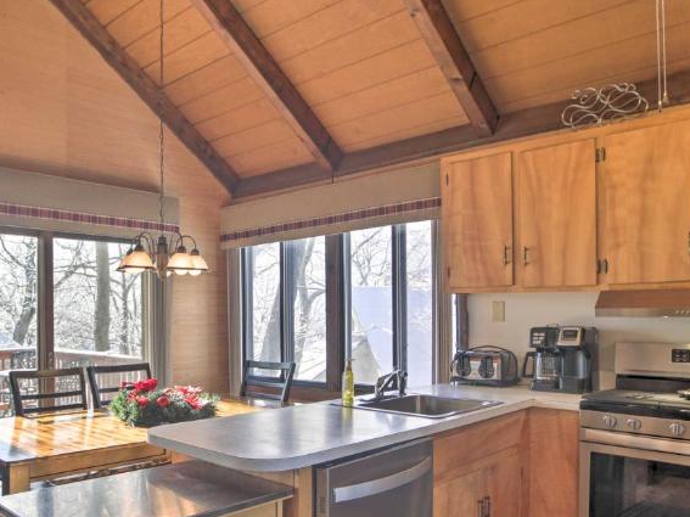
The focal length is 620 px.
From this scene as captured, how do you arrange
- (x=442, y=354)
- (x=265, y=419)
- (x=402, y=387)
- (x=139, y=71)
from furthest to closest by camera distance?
(x=139, y=71) > (x=442, y=354) > (x=402, y=387) > (x=265, y=419)

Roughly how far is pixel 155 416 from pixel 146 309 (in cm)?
198

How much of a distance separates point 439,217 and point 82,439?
2.44 metres

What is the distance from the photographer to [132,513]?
146 cm

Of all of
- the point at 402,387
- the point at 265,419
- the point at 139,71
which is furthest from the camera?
the point at 139,71

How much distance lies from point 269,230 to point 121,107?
1444mm

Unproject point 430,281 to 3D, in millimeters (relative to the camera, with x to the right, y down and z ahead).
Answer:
(531, 161, 4171)

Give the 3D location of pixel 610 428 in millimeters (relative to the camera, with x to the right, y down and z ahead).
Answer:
(1125, 743, 2825)

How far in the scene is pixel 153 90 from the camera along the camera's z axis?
15.6 feet

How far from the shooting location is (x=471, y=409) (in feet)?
9.35

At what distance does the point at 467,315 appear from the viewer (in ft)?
12.9

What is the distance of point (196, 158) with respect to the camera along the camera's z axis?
16.7ft

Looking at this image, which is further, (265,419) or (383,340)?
(383,340)

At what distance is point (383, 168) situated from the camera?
4.41 m

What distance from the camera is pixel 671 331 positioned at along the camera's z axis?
10.8 feet

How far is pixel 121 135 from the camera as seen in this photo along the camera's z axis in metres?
4.59

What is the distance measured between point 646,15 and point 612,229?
995 millimetres

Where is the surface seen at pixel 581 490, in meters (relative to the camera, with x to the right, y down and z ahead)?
(1.04, 1.05, 2.89)

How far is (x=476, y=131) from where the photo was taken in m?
3.99

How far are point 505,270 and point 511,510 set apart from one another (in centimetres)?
122

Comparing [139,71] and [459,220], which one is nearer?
[459,220]

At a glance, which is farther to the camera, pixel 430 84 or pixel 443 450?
pixel 430 84

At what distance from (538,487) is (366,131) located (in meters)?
2.52
